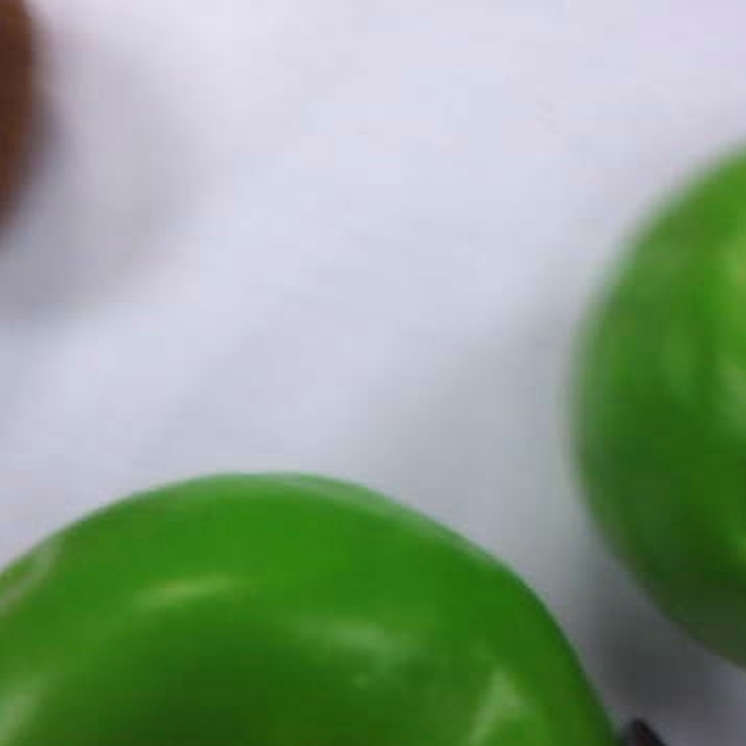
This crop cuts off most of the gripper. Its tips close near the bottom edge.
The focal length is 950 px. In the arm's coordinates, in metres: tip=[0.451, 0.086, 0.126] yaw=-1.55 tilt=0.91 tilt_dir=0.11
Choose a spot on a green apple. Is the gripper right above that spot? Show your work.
Green apple: pixel (240, 688)
Spot straight below the gripper: (257, 738)
Gap right in the picture ≈ 0.002 m
Gap up in the picture ≈ 0.005 m
Picture right, in the arm's axes = (cos(yaw), sin(yaw)) = (cos(-1.55), sin(-1.55)) = (0.021, -1.000)
Picture up, in the arm's axes = (-sin(yaw), cos(yaw)) = (1.000, 0.021)
Move = gap right × picture right + gap up × picture up = 0.002 × (0.021, -1.000) + 0.005 × (1.000, 0.021) = (0.005, -0.002) m
Target = tip + move = (0.451, 0.086) + (0.005, -0.002) = (0.456, 0.084) m
Length of the move = √(0.005² + (-0.002)²) = 0.005 m
Lined up (within 0.02 m)? 0.005 < 0.02, so yes
